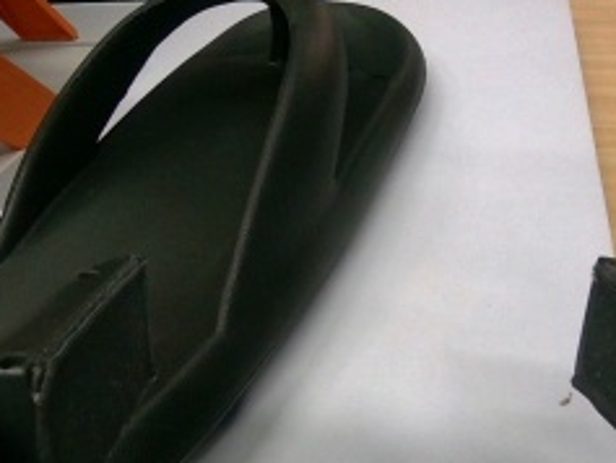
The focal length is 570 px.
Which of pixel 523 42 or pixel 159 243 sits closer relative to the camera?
pixel 159 243

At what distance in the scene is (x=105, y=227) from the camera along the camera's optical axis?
178 mm

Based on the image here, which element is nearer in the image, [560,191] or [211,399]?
[211,399]

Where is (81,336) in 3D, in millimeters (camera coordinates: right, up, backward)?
(-29, -14, -72)

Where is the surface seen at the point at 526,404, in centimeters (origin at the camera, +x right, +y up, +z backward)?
(5.6, -4.4, -14.1)

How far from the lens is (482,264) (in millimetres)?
182

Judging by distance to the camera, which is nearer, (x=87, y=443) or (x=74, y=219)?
(x=87, y=443)

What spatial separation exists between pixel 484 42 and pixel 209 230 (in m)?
0.21

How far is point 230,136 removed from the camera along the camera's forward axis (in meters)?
0.22

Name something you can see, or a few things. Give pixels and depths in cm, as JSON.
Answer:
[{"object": "flip-flop", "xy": [214, 185], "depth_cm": 19.4}]

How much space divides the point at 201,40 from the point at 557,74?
204 mm

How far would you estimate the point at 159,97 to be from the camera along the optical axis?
0.24m

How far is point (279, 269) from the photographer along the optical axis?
5.88 inches

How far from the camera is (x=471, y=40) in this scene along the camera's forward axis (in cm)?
31.6

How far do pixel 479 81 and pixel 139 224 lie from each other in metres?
0.18

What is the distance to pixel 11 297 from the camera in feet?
0.51

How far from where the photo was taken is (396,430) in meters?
0.14
